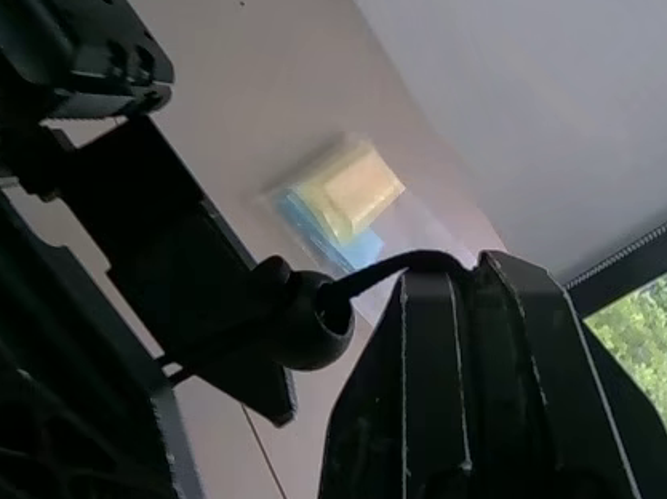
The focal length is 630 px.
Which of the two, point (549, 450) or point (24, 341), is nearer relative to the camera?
point (549, 450)

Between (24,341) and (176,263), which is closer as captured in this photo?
(24,341)

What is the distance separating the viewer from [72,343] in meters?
0.09

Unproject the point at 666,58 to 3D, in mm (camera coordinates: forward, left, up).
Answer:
(759, -430, 247)

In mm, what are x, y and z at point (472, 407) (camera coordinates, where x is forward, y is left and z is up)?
(66, -15, -16)

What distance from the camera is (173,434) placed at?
0.287 feet

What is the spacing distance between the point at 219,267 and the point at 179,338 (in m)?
0.02

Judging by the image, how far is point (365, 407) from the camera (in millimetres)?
67

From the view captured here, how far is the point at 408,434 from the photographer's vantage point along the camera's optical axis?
61 millimetres

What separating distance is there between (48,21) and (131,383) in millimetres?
62

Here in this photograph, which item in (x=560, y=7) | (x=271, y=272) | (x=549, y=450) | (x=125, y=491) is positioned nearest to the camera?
(x=549, y=450)

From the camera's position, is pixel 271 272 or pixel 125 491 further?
pixel 271 272

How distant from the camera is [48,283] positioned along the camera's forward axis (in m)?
0.09

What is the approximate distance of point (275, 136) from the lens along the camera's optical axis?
0.45 meters

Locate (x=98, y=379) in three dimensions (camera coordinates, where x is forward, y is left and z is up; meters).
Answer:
(0.085, 0.030, -0.017)

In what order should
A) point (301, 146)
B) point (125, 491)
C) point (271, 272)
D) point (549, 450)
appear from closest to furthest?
point (549, 450) → point (125, 491) → point (271, 272) → point (301, 146)

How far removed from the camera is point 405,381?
67 millimetres

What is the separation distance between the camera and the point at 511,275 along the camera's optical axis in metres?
0.08

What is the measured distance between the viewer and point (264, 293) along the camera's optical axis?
15.0 cm

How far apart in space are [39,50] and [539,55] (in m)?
0.78

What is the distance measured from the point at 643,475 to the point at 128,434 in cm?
6.1

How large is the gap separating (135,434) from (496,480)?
0.05 metres
